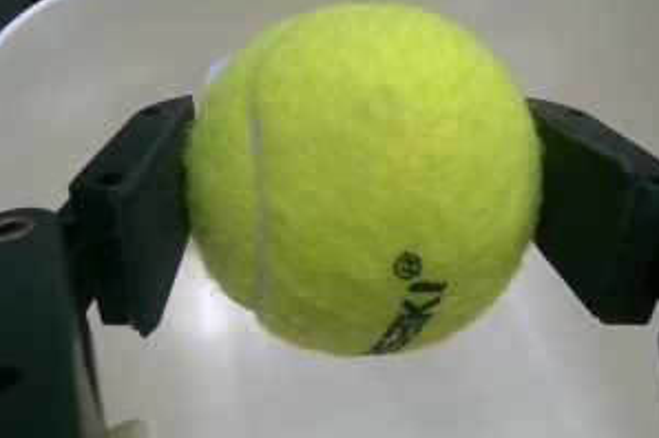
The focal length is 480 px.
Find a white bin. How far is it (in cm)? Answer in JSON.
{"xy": [633, 7], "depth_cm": 13.3}
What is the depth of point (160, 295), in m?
0.09
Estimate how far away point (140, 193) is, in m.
0.08
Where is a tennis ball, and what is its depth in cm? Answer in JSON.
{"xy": [361, 178], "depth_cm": 7.8}
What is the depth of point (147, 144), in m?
0.09
